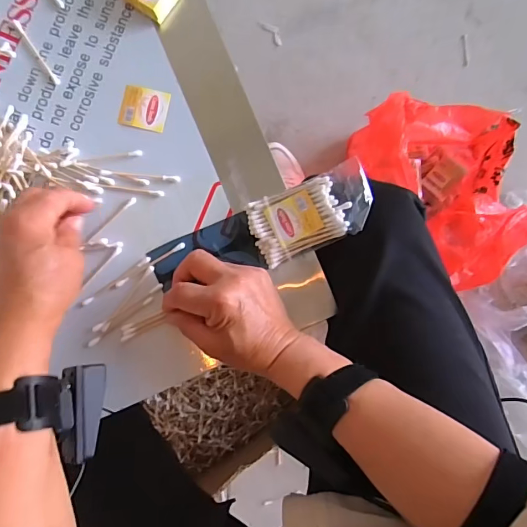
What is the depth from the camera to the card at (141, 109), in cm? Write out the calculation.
Opposite edges: (121, 102), (167, 113)
Actual size across the view ≈ 4.5 cm
Apparent size = √((167 − 121)² + (113 − 102)²) = 47 px
Focal length ≈ 420 px
Distance = focal length × actual size ÷ apparent size = 420 × 4.5 ÷ 47 = 40.2 cm
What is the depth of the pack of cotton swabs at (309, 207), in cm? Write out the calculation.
Opposite edges: (254, 238), (370, 187)
Actual size across the view ≈ 11.7 cm
Apparent size = √((370 − 254)² + (238 − 187)²) = 127 px
Distance = focal length × actual size ÷ apparent size = 420 × 11.7 ÷ 127 = 38.7 cm
